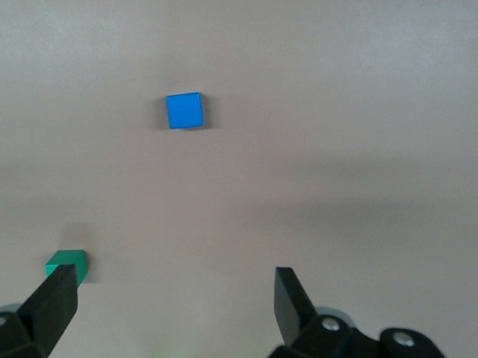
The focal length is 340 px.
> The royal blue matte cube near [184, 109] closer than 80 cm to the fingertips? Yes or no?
Yes
